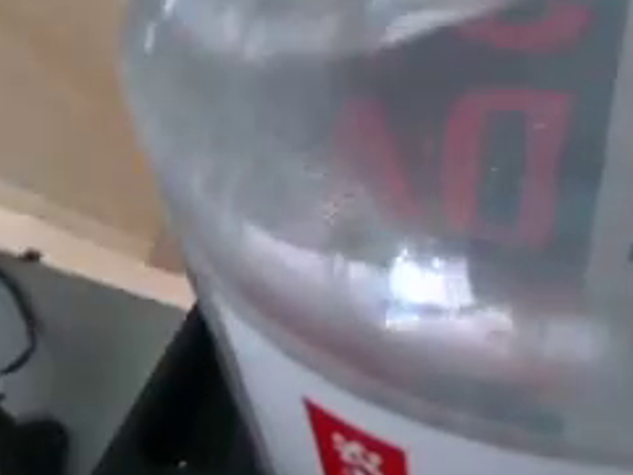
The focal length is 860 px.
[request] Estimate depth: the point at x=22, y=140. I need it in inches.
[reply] 29.4
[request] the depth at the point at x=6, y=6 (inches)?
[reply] 28.5
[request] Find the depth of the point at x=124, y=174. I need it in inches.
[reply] 31.8
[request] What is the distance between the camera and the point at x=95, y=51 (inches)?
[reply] 30.5
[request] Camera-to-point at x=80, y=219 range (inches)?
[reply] 31.2
